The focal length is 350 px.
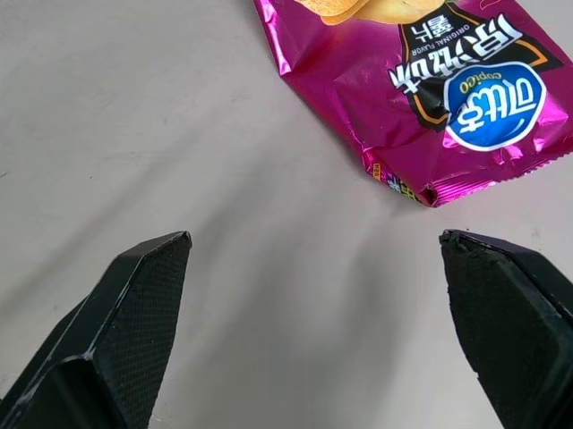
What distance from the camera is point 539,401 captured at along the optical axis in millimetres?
62

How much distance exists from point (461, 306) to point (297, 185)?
0.286ft

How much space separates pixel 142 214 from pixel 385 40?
0.14m

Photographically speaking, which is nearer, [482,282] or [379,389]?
[482,282]

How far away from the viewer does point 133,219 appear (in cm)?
13.8

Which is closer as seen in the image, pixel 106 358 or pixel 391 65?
pixel 106 358

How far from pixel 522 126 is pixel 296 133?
0.10 m

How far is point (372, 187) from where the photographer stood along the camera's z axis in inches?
6.41

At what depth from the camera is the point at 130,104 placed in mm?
163

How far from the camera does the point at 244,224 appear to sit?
14.6 cm

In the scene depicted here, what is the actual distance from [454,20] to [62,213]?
0.20m

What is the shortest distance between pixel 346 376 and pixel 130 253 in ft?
0.29

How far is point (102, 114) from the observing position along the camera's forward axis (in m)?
0.16

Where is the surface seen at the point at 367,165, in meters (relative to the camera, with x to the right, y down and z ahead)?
(0.040, -0.023, 0.165)

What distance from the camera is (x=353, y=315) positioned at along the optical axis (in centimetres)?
13.5

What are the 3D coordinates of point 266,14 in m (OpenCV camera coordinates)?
(-0.008, -0.111, 0.194)

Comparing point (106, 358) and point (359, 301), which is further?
point (359, 301)

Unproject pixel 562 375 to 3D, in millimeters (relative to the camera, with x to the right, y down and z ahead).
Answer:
(46, 27, 58)

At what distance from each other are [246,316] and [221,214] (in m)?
0.04

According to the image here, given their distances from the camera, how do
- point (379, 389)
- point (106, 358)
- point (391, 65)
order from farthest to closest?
point (391, 65) > point (379, 389) > point (106, 358)

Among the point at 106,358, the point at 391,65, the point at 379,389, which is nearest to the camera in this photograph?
the point at 106,358

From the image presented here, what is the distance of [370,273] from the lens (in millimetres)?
144

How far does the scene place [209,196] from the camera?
0.15 metres
